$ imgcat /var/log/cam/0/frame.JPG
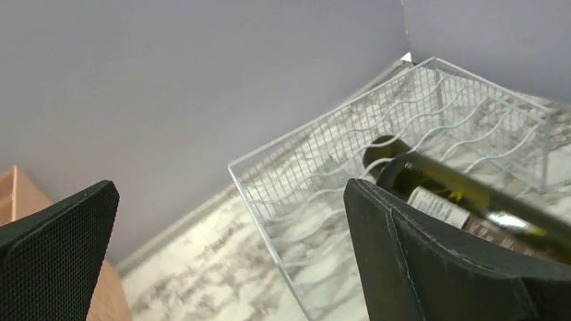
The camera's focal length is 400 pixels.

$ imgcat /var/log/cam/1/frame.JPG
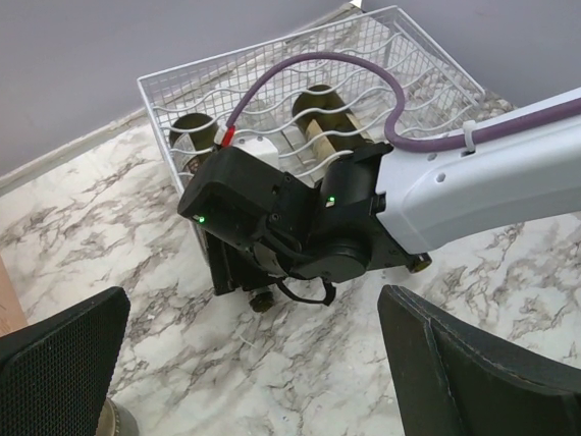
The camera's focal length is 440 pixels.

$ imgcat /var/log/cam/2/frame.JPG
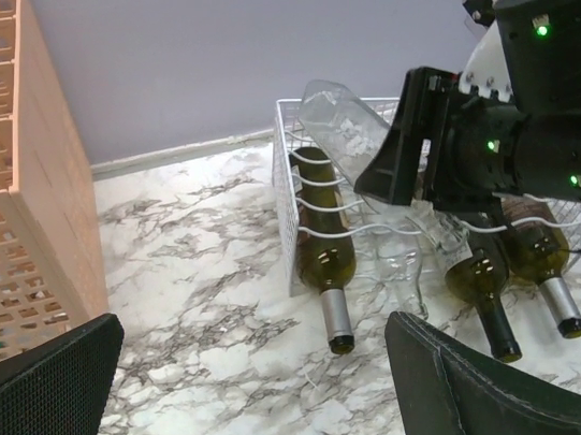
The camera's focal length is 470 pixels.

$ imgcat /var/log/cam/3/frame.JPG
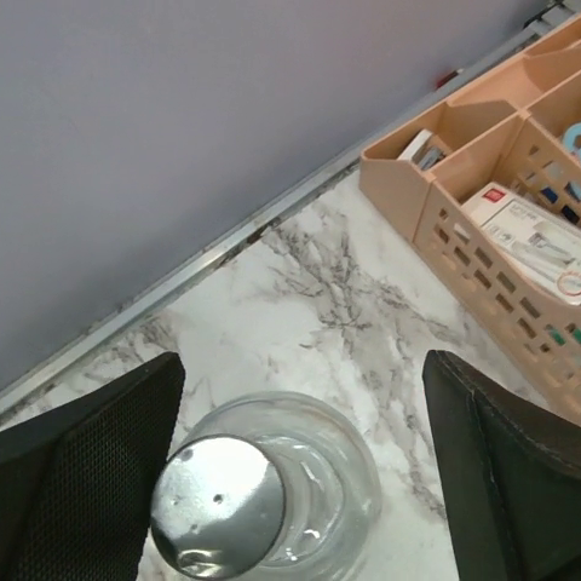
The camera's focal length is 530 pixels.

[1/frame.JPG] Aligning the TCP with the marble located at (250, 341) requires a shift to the left.
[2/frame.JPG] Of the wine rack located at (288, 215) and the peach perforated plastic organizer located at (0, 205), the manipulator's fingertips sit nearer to the peach perforated plastic organizer.
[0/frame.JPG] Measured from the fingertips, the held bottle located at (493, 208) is 23.8 cm away.
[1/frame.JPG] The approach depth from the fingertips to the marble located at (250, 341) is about 15.7 cm.
